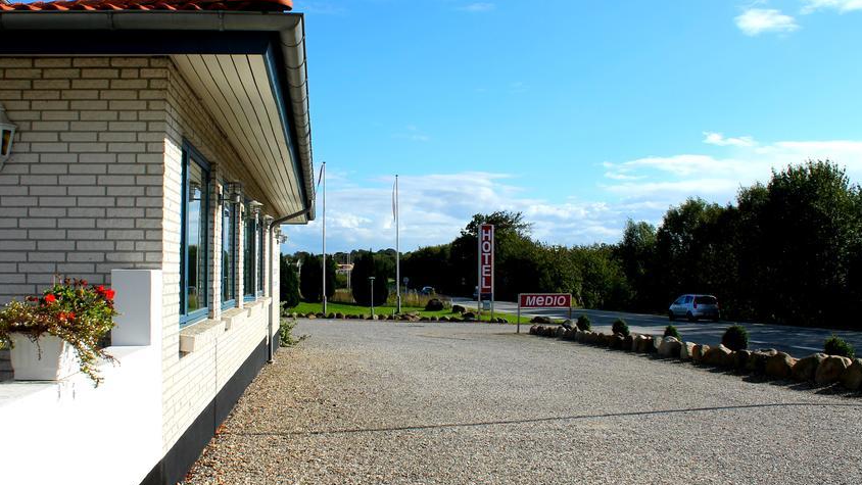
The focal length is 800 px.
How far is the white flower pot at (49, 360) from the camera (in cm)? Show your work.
Edge pixels: (10, 359), (78, 359)
Real span: about 30.7 cm
Span in pixels = 78 - 10 = 68 px
Depth = focal length * real span / span in pixels = 800 * 30.7 / 68 = 361.2 cm
